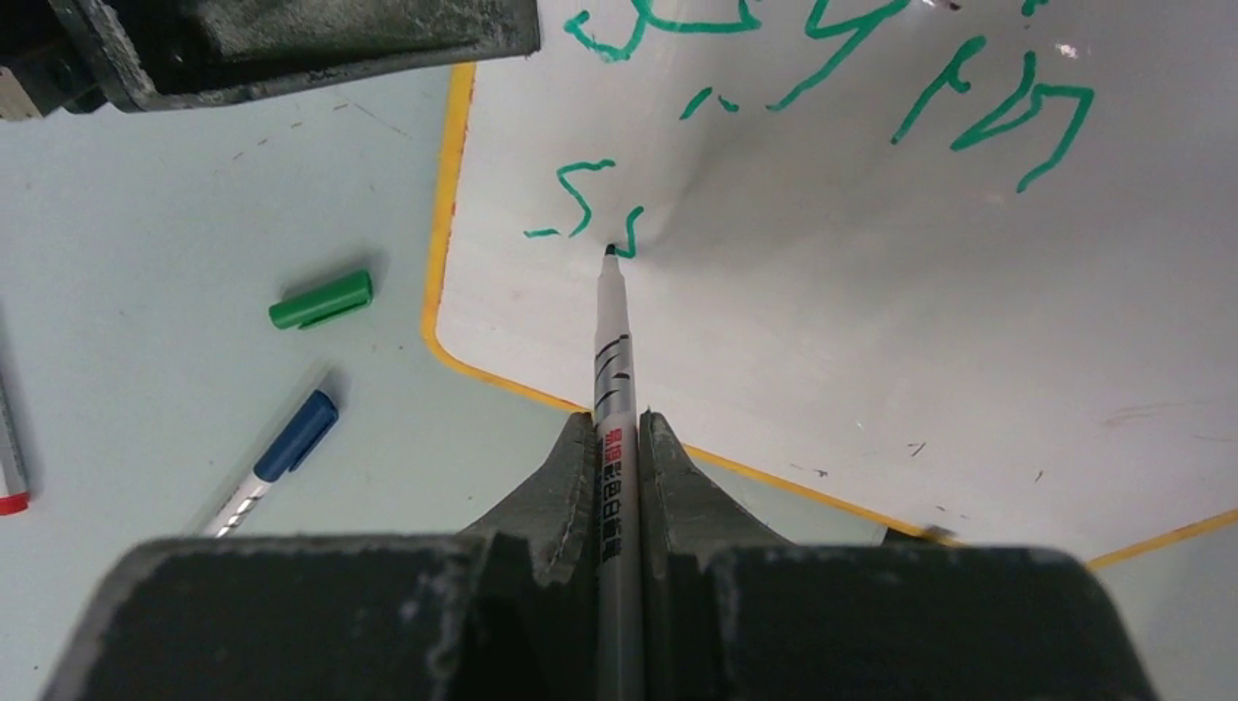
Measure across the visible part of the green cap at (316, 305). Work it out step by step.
Actual span ~ 4.2 cm
Endpoints: (274, 323), (371, 284)
Span in pixels = sqrt((371 - 274)**2 + (323 - 284)**2) = 105 px
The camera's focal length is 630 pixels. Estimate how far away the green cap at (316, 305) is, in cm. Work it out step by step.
Distance = focal length * actual span / span in pixels = 630 * 4.2 / 105 = 25.2 cm
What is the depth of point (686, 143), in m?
0.158
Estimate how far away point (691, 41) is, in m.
0.139
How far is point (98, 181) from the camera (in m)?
0.250
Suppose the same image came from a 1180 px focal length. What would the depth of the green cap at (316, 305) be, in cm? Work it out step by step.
Distance = focal length * actual span / span in pixels = 1180 * 4.2 / 105 = 47.2 cm
